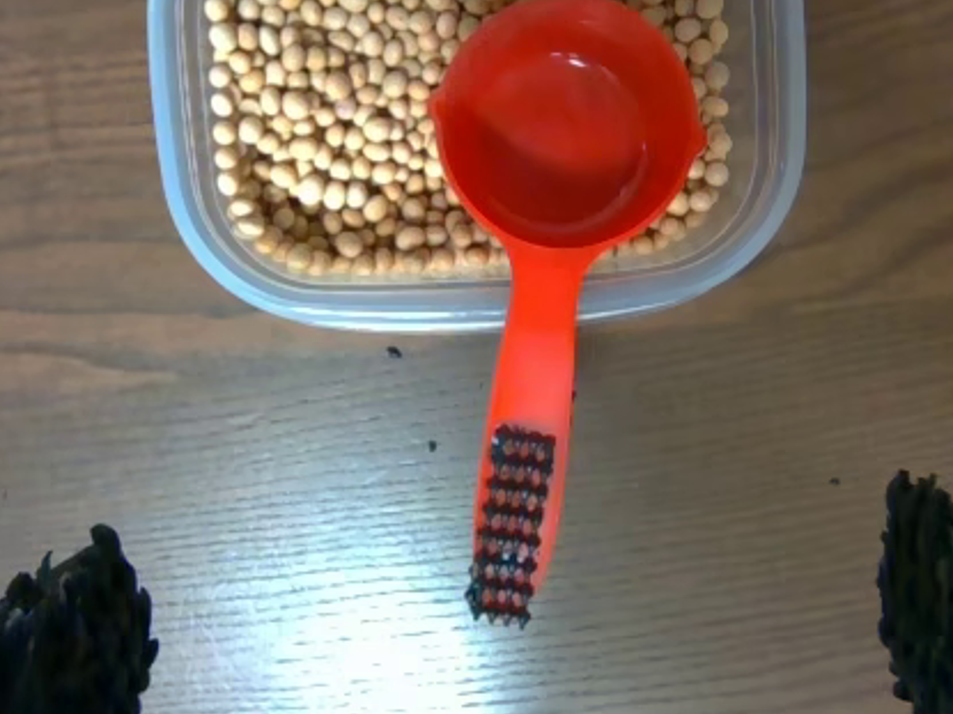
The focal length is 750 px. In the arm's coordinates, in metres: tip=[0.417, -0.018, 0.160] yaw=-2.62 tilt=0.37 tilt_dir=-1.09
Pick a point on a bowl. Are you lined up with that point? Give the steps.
Bowl: pixel (637, 283)
Spot straight below the gripper: (478, 429)
Gap right in the image ≈ 0.042 m
Gap up in the image ≈ 0.037 m
Image right, in the arm's axes = (cos(yaw), sin(yaw)) = (cos(-2.62), sin(-2.62)) = (-0.867, -0.498)
Image up, in the arm's axes = (-sin(yaw), cos(yaw)) = (0.498, -0.867)
Move = gap right · image right + gap up · image up = 0.042 · (-0.867, -0.498) + 0.037 · (0.498, -0.867) = (-0.018, -0.053) m
Goal = tip + move = (0.417, -0.018) + (-0.018, -0.053) = (0.399, -0.071) m
Length of the move = √((-0.018)² + (-0.053)²) = 0.056 m
Lined up (within 0.02 m)? 0.056 ≥ 0.02, so no
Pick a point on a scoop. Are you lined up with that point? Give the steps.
Scoop: pixel (570, 138)
Spot straight below the gripper: (478, 429)
Gap right in the image ≈ 0.023 m
Gap up in the image ≈ 0.074 m
Image right, in the arm's axes = (cos(yaw), sin(yaw)) = (cos(-2.62), sin(-2.62)) = (-0.867, -0.498)
Image up, in the arm's axes = (-sin(yaw), cos(yaw)) = (0.498, -0.867)
Move = gap right · image right + gap up · image up = 0.023 · (-0.867, -0.498) + 0.074 · (0.498, -0.867) = (0.017, -0.076) m
Goal = tip + move = (0.417, -0.018) + (0.017, -0.076) = (0.434, -0.094) m
Length of the move = √(0.017² + (-0.076)²) = 0.078 m
Lined up (within 0.02 m)? 0.078 ≥ 0.02, so no
